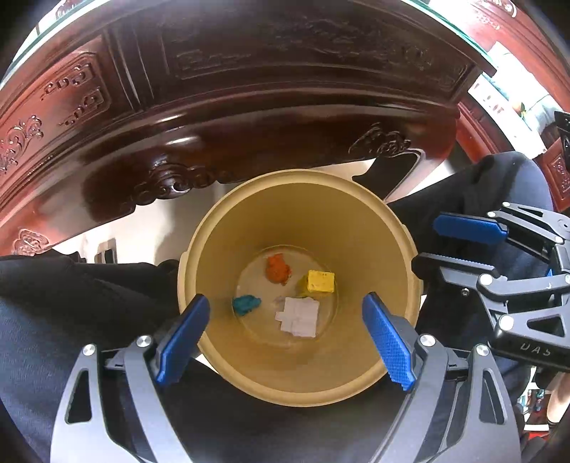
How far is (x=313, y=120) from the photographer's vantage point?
0.227 meters

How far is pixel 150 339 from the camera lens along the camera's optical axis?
0.070 metres

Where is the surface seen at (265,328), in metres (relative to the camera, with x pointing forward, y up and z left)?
(0.438, -0.193, 0.044)

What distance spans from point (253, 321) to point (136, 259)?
0.334m

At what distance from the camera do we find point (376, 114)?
243mm

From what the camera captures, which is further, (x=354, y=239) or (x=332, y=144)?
(x=354, y=239)

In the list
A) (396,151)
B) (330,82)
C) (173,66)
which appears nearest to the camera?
(173,66)

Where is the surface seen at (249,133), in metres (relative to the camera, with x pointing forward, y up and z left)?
(0.217, 0.113, 0.040)

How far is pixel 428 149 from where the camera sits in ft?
1.081

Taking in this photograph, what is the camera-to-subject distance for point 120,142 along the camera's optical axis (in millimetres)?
159

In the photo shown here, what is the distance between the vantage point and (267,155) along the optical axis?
0.249 metres

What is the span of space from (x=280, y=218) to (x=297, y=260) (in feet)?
0.518

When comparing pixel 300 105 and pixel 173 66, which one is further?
pixel 300 105

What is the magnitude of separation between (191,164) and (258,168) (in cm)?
8.2

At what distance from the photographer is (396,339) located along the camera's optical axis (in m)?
0.076

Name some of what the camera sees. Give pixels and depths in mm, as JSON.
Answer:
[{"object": "carved dark wooden table", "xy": [249, 118], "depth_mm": 201}, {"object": "yellow bin", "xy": [303, 388], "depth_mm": 205}, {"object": "yellow block", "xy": [321, 281], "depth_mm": 394}]

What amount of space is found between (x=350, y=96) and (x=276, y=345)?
1.505ft

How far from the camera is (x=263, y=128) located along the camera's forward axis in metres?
0.216
